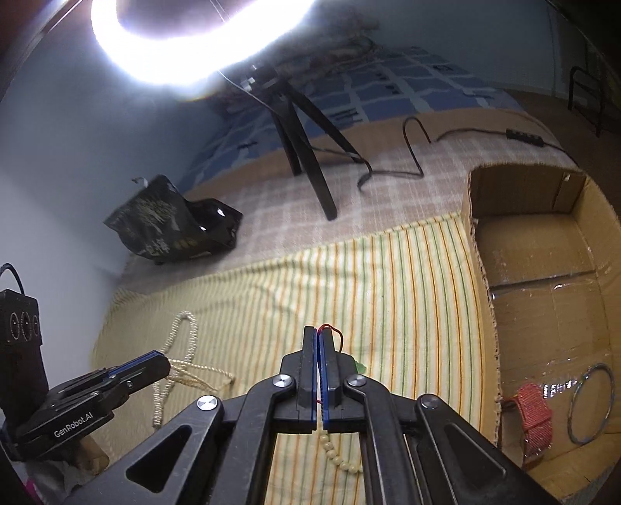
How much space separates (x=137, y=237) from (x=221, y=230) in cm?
17.8

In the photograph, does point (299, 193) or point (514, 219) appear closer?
point (514, 219)

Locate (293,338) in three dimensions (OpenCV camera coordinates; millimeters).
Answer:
(-18, 65, 219)

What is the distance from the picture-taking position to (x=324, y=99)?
562 millimetres

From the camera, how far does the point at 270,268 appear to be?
0.882ft

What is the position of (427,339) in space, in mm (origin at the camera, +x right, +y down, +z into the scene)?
(93, 56, 171)

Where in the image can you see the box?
[543, 248]

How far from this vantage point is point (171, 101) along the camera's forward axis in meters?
0.613

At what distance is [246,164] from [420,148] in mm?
341

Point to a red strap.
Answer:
(537, 408)

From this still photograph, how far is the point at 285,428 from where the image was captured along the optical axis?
0.217 feet

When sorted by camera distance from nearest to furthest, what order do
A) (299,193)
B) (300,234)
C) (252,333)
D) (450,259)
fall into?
(450,259), (252,333), (300,234), (299,193)

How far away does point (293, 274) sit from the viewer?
25.3 centimetres

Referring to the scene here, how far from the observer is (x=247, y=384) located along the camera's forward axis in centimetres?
21.1

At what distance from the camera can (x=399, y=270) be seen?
0.211 metres

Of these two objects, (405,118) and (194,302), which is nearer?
(194,302)

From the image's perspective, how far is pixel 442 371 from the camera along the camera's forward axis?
153 millimetres

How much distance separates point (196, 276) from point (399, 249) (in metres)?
0.280

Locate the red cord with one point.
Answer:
(326, 326)

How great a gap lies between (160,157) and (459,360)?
88.0 centimetres
